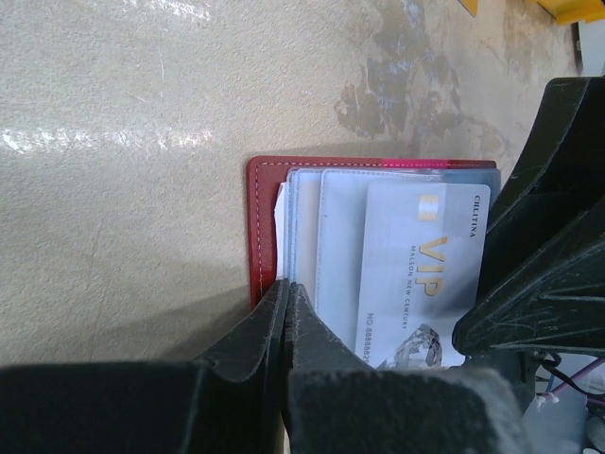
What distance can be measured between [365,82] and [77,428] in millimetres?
182

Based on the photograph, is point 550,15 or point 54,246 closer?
point 54,246

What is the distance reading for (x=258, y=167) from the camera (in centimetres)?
13.7

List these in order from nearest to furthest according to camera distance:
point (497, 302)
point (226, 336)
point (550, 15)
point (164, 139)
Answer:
point (226, 336)
point (164, 139)
point (497, 302)
point (550, 15)

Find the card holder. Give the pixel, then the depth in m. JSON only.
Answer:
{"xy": [255, 227], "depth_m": 0.140}

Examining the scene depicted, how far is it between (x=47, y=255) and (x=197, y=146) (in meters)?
0.055

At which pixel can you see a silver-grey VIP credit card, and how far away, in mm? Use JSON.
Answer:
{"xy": [416, 265], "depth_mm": 154}

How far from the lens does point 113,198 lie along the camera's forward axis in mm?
108

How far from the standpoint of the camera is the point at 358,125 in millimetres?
181

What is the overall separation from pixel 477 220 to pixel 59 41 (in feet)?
0.506

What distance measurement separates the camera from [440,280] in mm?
158

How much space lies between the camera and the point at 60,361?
10.1 centimetres

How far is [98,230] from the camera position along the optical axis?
10.6cm

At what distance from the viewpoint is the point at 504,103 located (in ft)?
1.001

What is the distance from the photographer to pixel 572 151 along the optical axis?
15.5 cm

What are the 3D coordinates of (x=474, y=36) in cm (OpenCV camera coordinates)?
(11.7, -13.7, 25.8)

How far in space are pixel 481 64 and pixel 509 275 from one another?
196mm

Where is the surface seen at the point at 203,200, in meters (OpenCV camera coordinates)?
(-0.036, -0.010, 0.127)

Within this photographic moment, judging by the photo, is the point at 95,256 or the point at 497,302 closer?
the point at 95,256
